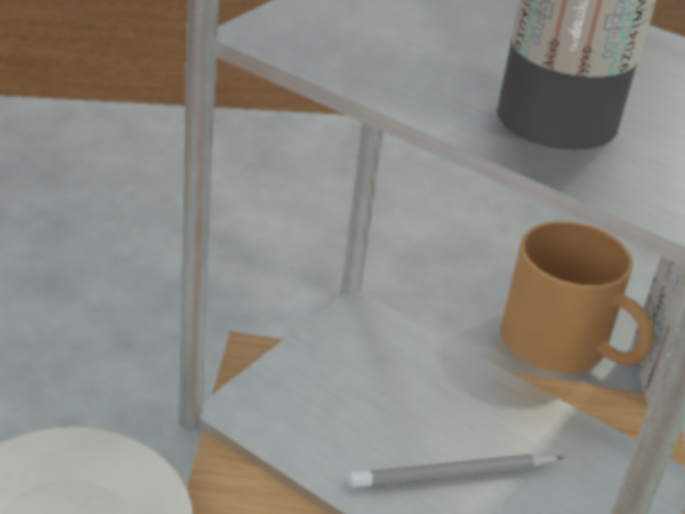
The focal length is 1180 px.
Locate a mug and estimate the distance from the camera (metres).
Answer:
(571, 312), 0.874 metres

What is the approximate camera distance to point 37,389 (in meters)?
0.834

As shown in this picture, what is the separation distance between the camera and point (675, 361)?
1.793 feet

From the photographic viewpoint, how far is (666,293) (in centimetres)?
86.9

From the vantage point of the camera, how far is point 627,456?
0.832 m

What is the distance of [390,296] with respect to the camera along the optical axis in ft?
3.151

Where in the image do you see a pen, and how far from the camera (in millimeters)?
(448, 469), 792 millimeters

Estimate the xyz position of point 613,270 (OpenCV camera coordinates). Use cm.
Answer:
(20.3, 1.0, 91.9)

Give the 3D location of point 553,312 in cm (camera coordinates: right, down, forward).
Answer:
(15.2, 4.0, 87.8)

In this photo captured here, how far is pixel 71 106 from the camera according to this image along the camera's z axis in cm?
114.8

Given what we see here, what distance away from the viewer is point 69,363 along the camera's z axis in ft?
2.817

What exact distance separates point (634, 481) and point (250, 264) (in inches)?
17.78

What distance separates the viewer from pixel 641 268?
102.5 cm
